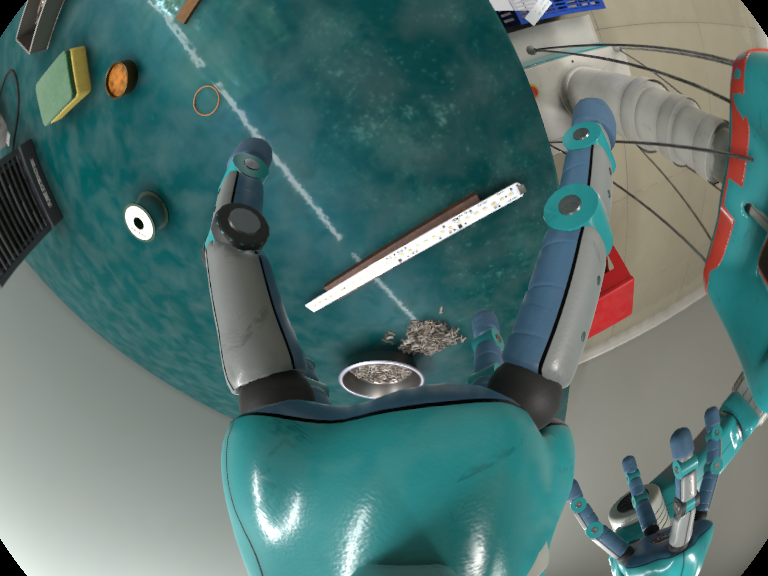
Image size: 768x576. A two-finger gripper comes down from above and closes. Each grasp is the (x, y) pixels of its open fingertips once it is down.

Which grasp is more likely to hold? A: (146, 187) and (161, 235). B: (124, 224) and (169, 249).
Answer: A

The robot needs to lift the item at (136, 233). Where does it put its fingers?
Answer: [[133, 188], [167, 235]]

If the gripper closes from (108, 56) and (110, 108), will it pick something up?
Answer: No

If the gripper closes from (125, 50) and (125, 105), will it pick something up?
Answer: Yes

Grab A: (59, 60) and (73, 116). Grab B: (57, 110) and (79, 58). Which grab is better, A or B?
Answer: A

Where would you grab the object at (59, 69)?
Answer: [[75, 112], [77, 43]]

